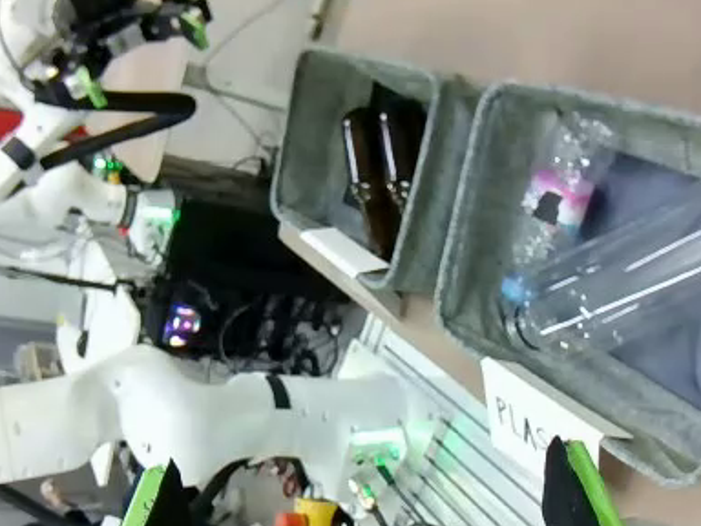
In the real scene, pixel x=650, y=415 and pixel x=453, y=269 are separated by 20.9cm, point to point.
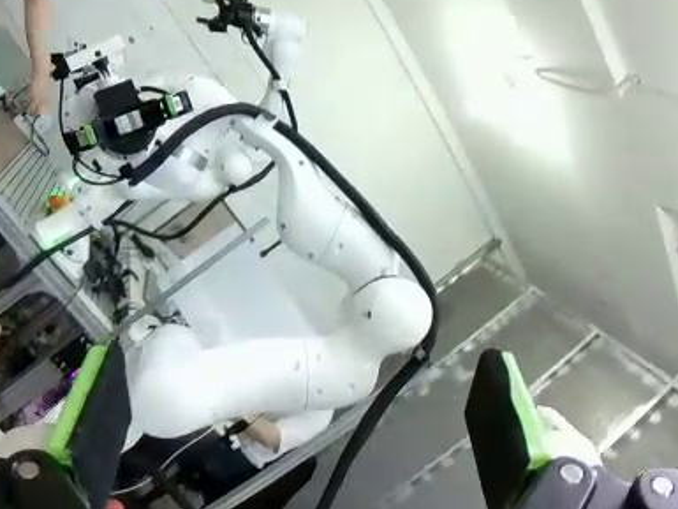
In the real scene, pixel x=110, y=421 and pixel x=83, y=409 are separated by 1.5cm, point to point.
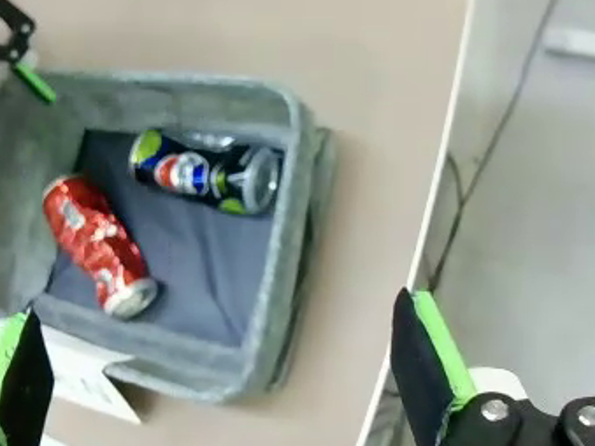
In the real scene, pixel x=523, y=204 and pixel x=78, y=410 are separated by 92.2cm, point to point.
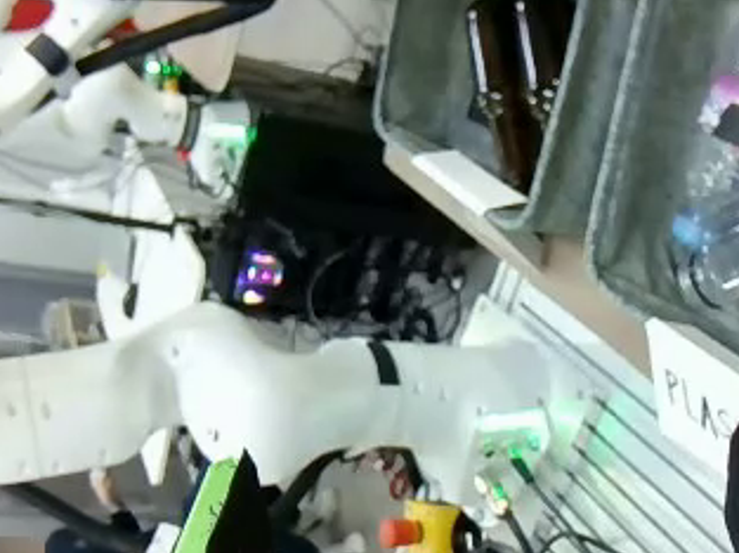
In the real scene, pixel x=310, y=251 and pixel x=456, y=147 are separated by 158.5cm, point to point.
